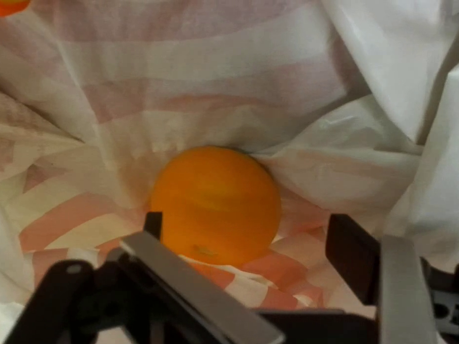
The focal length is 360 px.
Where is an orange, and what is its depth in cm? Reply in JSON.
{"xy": [216, 198], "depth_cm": 20.1}
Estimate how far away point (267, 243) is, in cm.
21.7
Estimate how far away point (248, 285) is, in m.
0.28
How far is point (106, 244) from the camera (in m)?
0.30
